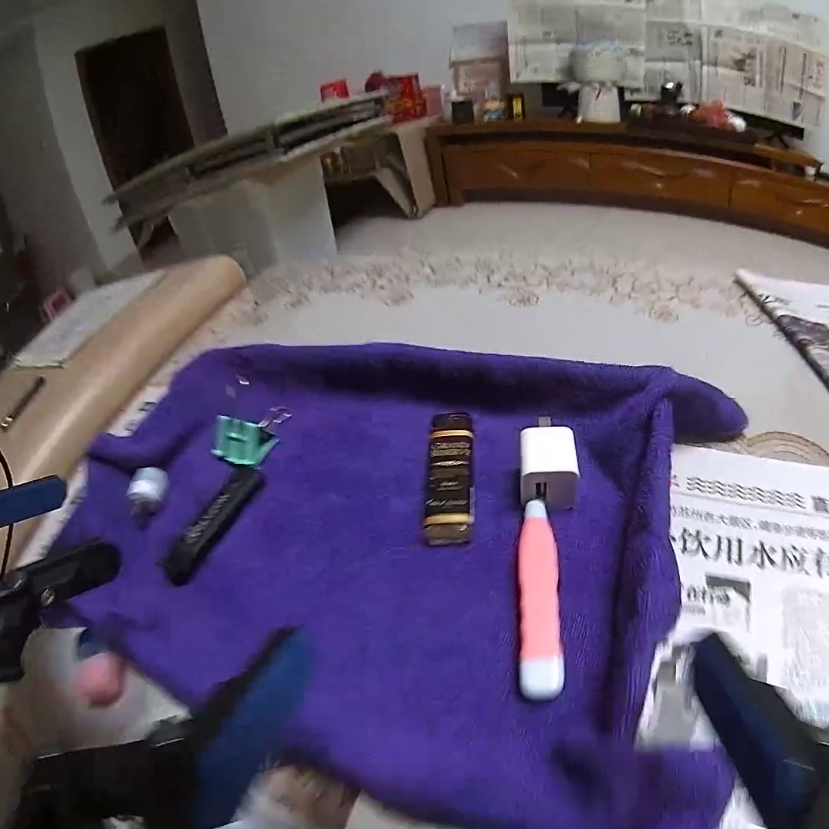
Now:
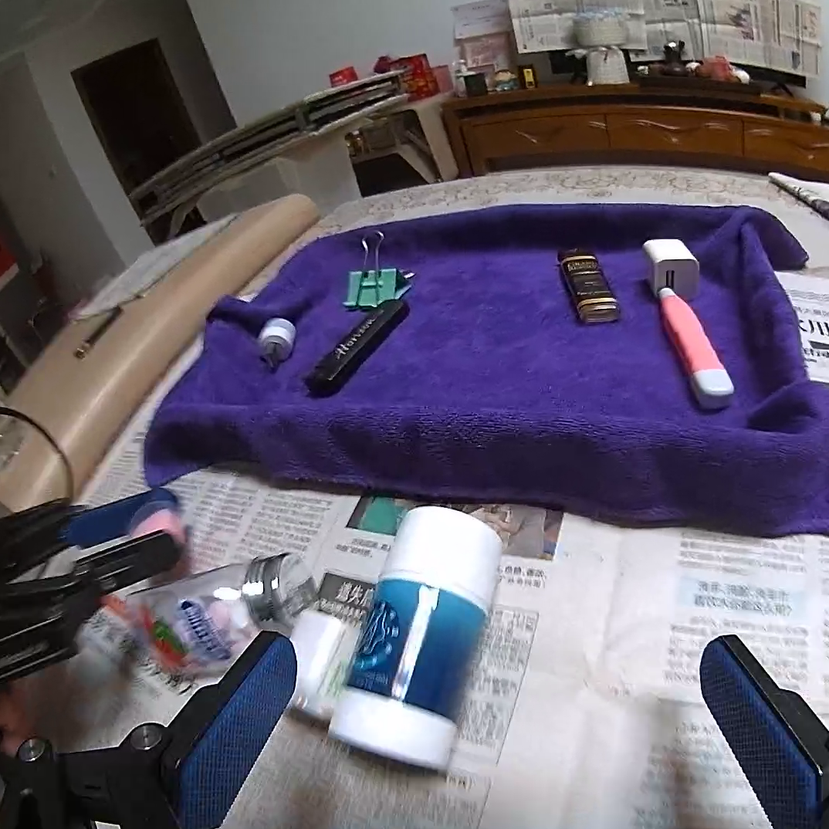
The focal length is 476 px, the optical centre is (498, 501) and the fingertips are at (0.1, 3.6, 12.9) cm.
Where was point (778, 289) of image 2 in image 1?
[659, 536]
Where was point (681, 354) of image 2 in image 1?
[518, 622]
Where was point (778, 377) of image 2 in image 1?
[623, 677]
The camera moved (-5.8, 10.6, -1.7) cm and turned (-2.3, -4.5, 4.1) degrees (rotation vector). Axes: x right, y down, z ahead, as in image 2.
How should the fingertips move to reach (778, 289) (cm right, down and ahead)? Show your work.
Match in image 1: (659, 536)
Lens distortion: too large to triangulate
Depth by eye ~ 18.1 cm
Right of the camera ~ 13.3 cm
Down from the camera ~ -10.0 cm
From the fingertips = (right, down, depth) - fingertips = (13.3, -10.0, 18.1) - (0.1, 3.6, 12.9) = (13.2, -13.6, 5.2) cm
Is that point where the fingertips would close? no
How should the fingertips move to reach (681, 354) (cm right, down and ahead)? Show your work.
Match in image 1: (518, 622)
Lens distortion: significant, but it mostly cancels in the depth
With the camera's turn undone = (518, 622) rotated by (2.3, 4.5, -4.1) degrees = (563, 600)
Disparity in y = 600 - 354 = 246 px
Pixels from centre = 600 - 501 = 99 px
Depth = (focal length * move down - pixels from centre * move ahead) / disparity = (476 * 10.6 - 99 * (-1.7)) / 246 = (5045.6 - (-168.3)) / 246 = 5213.9 / 246 = 21.2 cm
Right of the camera ~ 8.9 cm
Down from the camera ~ -7.1 cm
From the fingertips = (right, down, depth) - fingertips = (8.9, -7.1, 21.2) - (0.1, 3.6, 12.9) = (8.8, -10.7, 8.3) cm
Is that point where the fingertips would close? no
